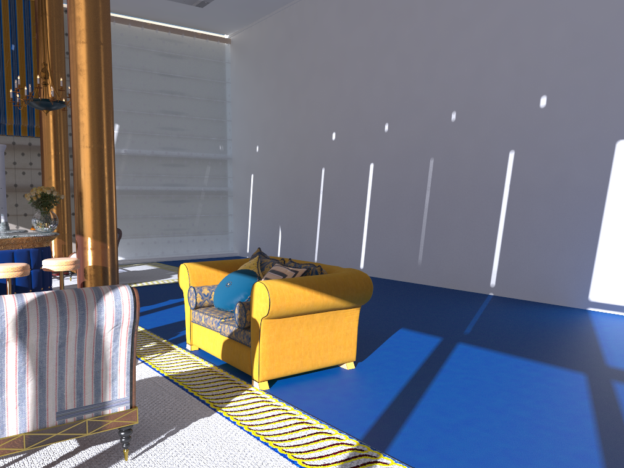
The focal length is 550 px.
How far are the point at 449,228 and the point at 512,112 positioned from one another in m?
2.04

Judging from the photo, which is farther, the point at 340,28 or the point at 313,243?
the point at 313,243

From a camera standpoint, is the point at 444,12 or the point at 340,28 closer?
the point at 444,12

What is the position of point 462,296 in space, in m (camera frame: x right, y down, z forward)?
(2.24, 0.94, 8.07)

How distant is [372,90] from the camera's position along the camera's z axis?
1019cm

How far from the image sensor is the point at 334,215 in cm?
1126

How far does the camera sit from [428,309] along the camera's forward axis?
7.16 meters

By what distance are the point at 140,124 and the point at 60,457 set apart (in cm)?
1133

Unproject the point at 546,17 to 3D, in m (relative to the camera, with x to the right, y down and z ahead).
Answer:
(3.15, -2.91, 7.33)

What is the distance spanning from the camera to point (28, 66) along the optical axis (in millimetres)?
11888

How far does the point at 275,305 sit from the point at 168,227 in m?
10.5

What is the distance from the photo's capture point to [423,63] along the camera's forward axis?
9152 mm

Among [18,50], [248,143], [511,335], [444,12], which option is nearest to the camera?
[511,335]

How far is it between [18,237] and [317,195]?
6540 millimetres

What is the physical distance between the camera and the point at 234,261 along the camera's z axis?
554 cm

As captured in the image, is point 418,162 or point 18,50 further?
point 18,50

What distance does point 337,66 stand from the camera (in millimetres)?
11002

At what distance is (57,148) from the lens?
10759 mm

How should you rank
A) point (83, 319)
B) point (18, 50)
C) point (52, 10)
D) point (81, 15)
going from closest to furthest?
point (83, 319)
point (81, 15)
point (52, 10)
point (18, 50)

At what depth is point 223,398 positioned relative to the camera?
3.93 meters

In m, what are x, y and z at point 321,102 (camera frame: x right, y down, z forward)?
(0.21, -2.76, 11.46)

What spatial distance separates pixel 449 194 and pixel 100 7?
5.63 m

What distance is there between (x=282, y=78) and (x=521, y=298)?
297 inches
